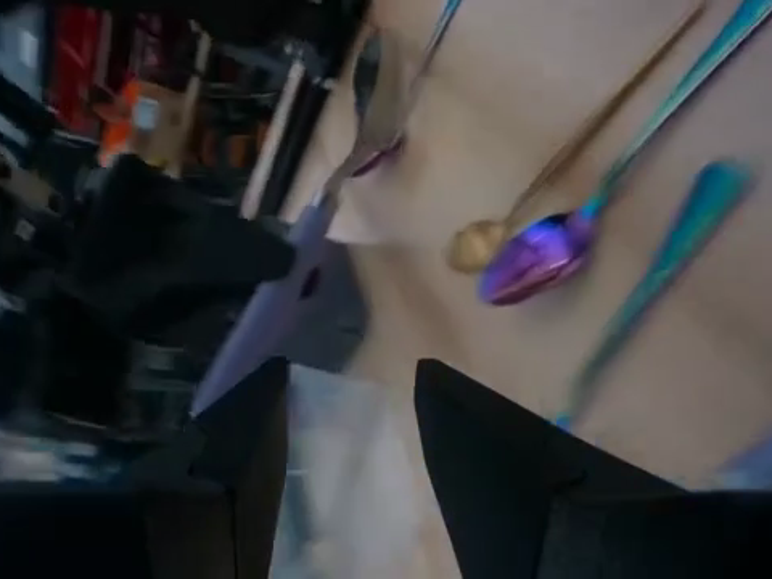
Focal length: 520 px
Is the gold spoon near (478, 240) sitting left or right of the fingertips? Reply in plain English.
Relative to the end effector, the gold spoon near (478, 240) falls on the right.
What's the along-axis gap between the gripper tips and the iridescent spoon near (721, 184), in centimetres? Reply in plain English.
In the pointing direction, the distance still to close between the jaws and the iridescent spoon near (721, 184) is 11.8 cm.
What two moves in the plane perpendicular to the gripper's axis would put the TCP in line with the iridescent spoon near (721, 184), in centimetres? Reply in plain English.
The in-plane displacement from the gripper axis to the iridescent spoon near (721, 184) amounts to 15.6 cm to the right and 2.6 cm up.
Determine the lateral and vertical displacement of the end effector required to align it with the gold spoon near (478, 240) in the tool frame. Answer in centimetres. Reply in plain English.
Aligning the claw with the gold spoon near (478, 240) in the gripper's frame takes 9.0 cm to the right and 2.3 cm down.
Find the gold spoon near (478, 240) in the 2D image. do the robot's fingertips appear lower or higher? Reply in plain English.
In the 2D image, the robot's fingertips appear lower than the gold spoon near (478, 240).
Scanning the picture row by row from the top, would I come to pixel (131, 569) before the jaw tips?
No.
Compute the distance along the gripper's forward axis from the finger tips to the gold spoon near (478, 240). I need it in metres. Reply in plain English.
Counting only the direction the gripper points, the gold spoon near (478, 240) is ahead of the jaw tips by 0.219 m.
